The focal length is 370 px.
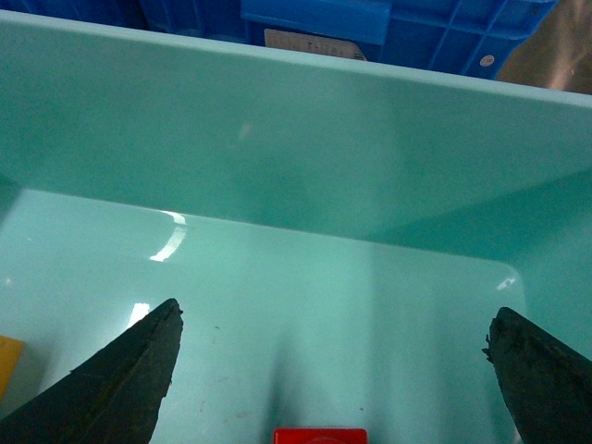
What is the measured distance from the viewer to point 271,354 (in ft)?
0.558

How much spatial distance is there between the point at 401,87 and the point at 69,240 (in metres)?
0.178

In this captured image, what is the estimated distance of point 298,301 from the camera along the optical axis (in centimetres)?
18.2

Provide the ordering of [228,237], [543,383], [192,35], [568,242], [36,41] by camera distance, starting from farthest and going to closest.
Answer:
[192,35]
[228,237]
[568,242]
[36,41]
[543,383]

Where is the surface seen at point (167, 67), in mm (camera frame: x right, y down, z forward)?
(-45, -55, 123)

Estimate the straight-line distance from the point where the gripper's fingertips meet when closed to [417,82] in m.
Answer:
0.076

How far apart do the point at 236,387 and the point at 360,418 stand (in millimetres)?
56

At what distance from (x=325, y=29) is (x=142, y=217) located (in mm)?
184

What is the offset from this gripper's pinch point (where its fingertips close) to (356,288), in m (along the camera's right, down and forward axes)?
(0.018, 0.006, 0.085)

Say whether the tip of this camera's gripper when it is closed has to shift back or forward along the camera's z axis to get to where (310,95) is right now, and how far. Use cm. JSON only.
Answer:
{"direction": "forward", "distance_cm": 2.4}

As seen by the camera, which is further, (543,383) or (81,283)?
(81,283)

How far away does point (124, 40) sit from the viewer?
0.118 m

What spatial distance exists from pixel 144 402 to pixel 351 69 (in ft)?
0.355

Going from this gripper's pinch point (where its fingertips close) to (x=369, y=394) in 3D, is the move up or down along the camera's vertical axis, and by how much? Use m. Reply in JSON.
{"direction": "down", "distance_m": 0.051}

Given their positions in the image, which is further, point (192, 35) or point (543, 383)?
point (192, 35)

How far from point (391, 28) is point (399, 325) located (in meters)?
0.212

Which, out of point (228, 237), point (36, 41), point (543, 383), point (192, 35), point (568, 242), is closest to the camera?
point (543, 383)

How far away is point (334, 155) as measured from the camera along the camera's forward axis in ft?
0.483

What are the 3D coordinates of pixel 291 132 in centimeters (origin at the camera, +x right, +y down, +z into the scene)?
(-0.4, -3.7, 14.0)

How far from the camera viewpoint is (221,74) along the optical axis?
0.403 feet

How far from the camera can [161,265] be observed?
0.615 ft

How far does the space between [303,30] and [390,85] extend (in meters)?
0.182

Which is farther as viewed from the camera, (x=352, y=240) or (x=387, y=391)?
(x=352, y=240)

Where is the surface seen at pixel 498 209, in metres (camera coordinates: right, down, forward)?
(0.087, -0.009, 0.163)

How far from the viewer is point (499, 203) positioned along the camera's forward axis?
159 millimetres

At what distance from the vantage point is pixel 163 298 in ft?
0.591

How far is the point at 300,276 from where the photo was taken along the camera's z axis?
18.8 cm
